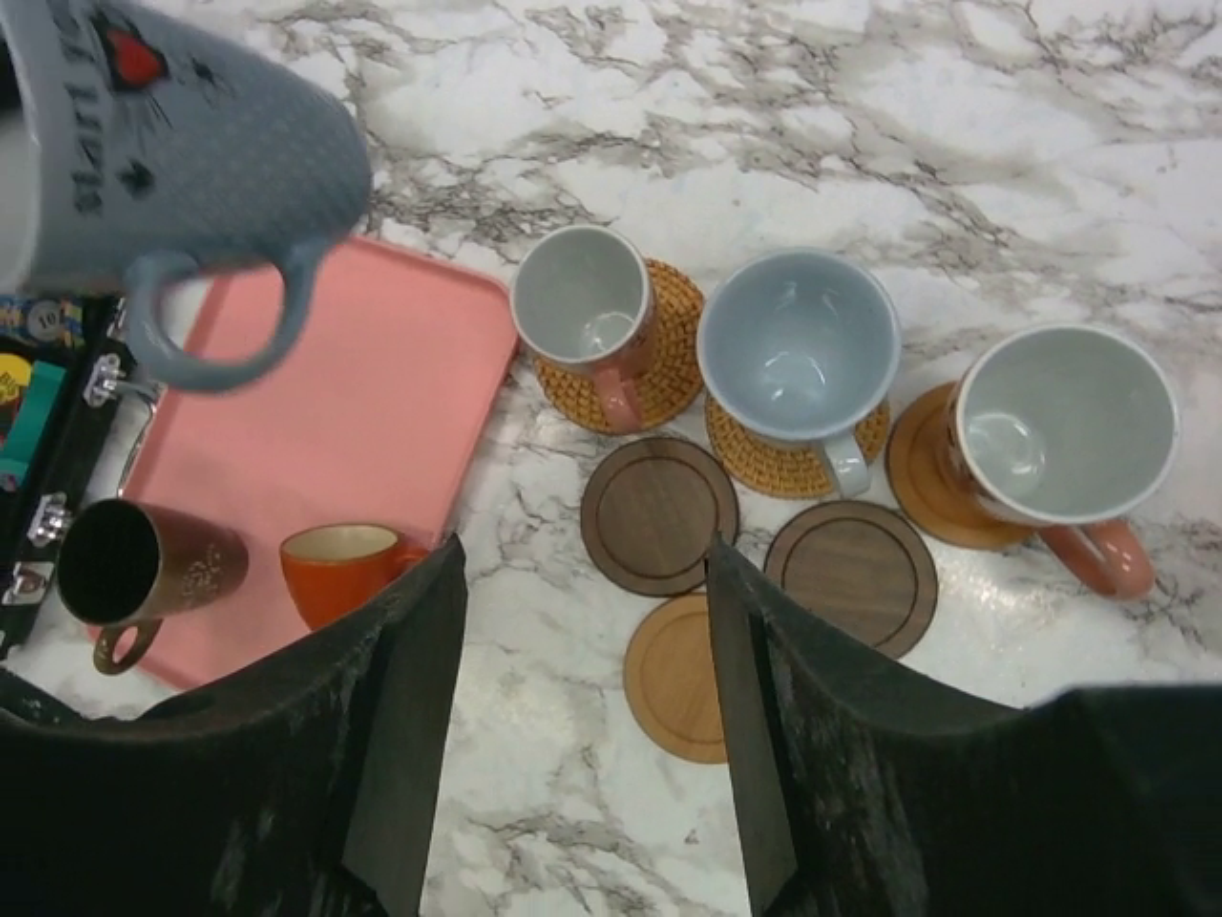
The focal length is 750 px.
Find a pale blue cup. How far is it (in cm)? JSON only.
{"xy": [799, 333], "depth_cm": 38.0}
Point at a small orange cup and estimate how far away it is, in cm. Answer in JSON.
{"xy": [337, 564], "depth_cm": 39.1}
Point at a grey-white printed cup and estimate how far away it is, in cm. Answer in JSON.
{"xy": [167, 157], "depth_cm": 16.1}
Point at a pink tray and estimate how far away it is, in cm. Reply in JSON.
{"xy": [363, 428], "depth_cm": 46.9}
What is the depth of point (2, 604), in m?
0.470
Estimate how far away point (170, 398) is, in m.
0.493
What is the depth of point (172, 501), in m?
0.488
